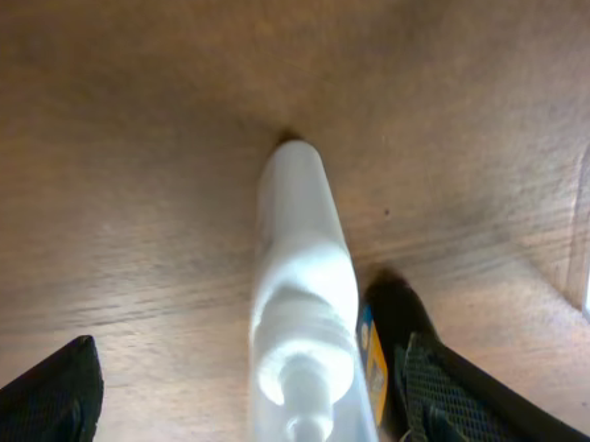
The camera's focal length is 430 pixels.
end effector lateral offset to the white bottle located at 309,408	Right: 1.3 cm.
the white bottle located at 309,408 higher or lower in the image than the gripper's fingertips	Lower.
